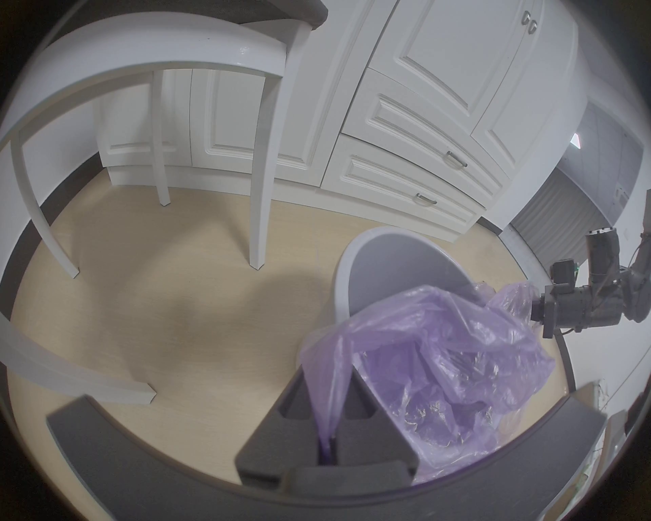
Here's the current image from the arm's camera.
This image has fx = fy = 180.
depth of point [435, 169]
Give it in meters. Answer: 0.492
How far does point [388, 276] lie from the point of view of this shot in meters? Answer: 0.212
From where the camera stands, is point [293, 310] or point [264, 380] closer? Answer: point [264, 380]
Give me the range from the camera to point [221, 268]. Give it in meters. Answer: 0.349
